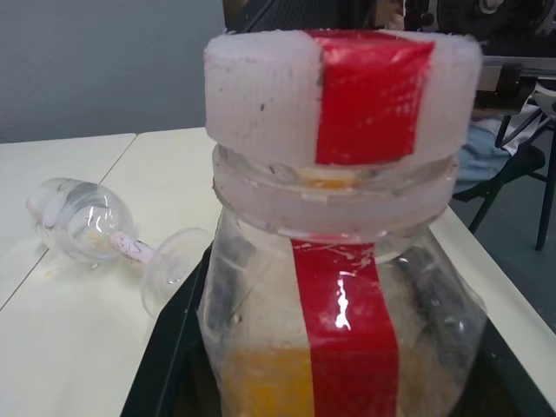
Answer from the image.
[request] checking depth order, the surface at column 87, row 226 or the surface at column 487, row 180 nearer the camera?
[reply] The surface at column 87, row 226
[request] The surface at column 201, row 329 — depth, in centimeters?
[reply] 6.4 cm
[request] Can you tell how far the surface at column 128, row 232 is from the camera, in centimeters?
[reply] 30.0 cm
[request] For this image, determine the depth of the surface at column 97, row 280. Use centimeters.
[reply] 28.6 cm
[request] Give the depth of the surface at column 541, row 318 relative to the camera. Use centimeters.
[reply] 24.2 cm
